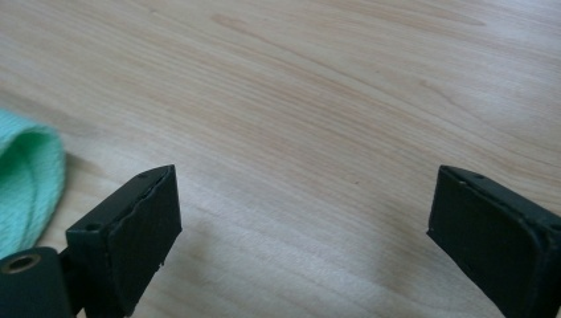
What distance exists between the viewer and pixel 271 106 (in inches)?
5.21

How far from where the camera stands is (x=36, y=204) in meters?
0.11

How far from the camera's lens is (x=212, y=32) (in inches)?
6.04

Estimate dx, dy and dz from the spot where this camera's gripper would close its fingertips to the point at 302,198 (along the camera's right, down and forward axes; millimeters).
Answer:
(0, 9, 1)

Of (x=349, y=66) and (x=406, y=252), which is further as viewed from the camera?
(x=349, y=66)

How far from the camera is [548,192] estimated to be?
0.11 metres

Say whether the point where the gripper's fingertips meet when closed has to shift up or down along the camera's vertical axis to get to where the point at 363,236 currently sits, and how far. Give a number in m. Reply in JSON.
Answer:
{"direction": "down", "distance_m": 0.022}

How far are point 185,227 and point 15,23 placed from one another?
0.15 meters

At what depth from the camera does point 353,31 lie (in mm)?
155

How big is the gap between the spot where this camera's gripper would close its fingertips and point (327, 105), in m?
0.04

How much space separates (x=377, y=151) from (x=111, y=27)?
0.502 feet

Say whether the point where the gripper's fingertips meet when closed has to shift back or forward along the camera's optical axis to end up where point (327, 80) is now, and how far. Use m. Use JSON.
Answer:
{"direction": "forward", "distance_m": 0.027}

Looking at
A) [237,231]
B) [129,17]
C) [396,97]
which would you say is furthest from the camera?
[129,17]

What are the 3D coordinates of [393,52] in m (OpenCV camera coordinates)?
(0.059, -0.055, 0.148)

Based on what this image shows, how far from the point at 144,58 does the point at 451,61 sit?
15.6cm

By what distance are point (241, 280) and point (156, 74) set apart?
10.4cm

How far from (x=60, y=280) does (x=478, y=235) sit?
9.1 cm

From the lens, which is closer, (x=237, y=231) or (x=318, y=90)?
(x=237, y=231)

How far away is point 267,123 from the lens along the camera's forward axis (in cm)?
12.8

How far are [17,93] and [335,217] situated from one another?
0.16 metres

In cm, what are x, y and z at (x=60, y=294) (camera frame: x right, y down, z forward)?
(-3.7, 2.3, 4.8)

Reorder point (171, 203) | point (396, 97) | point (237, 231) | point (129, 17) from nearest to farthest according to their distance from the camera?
point (171, 203)
point (237, 231)
point (396, 97)
point (129, 17)

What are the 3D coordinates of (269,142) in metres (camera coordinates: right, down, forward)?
(-0.005, -0.007, 0.124)

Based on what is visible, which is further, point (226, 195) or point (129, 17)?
point (129, 17)

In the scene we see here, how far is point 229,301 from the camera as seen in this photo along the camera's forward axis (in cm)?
9.7

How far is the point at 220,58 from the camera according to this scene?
145 millimetres

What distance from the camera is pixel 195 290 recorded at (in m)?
0.10
